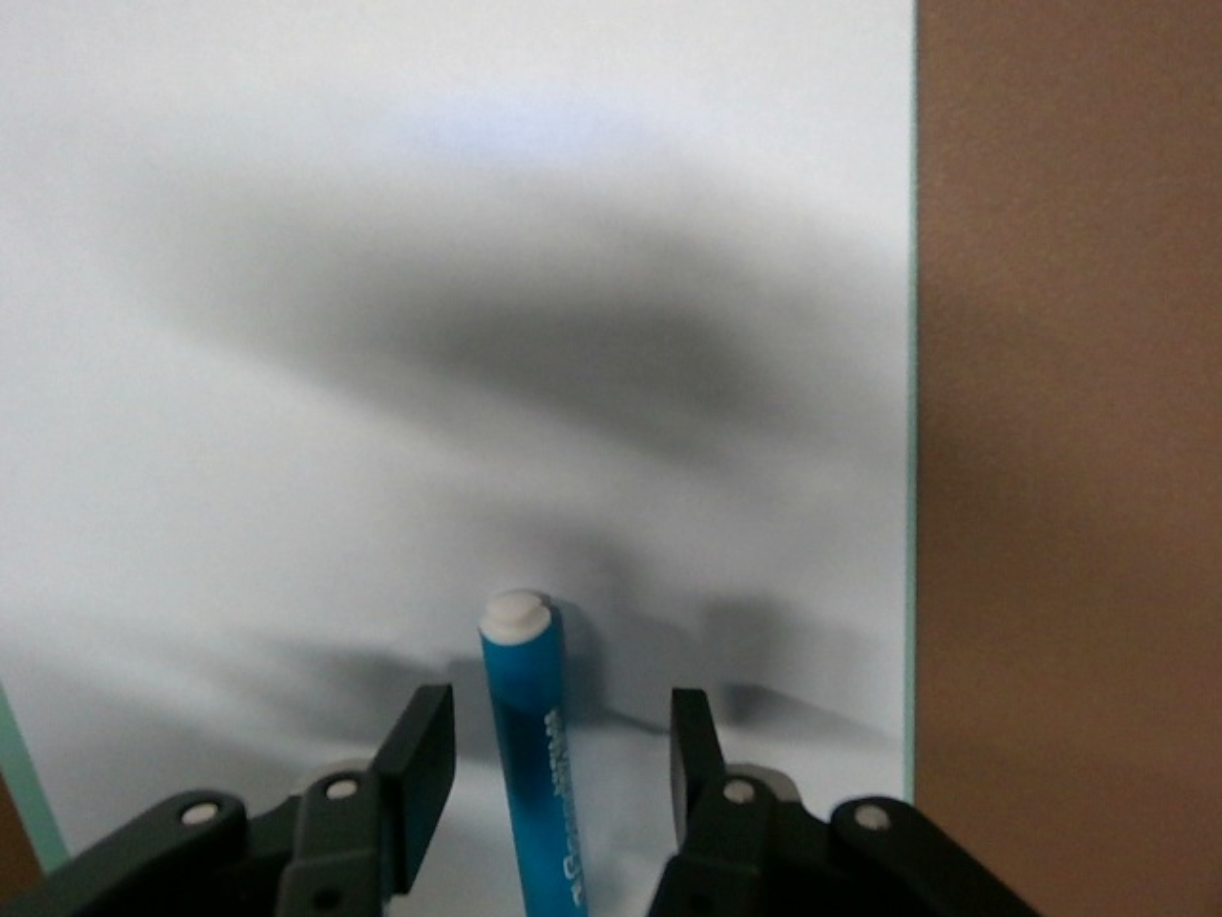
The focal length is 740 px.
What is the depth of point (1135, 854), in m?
0.181
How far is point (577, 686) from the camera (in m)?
0.169
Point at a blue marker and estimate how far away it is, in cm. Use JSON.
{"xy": [520, 629], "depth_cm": 15.3}
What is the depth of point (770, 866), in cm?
10.0
